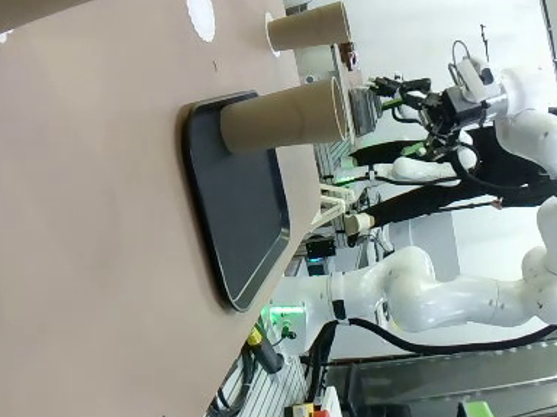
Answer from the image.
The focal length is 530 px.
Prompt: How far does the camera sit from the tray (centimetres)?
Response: 76.1 centimeters.

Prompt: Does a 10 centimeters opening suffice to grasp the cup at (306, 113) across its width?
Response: Yes.

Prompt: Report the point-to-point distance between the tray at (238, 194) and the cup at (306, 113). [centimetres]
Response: 19.3 centimeters.

